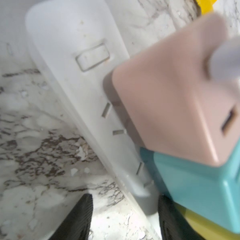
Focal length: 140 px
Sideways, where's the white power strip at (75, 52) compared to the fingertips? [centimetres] 2.8 centimetres to the left.
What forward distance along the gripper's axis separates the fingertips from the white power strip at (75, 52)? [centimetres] Around 2.3 centimetres to go.
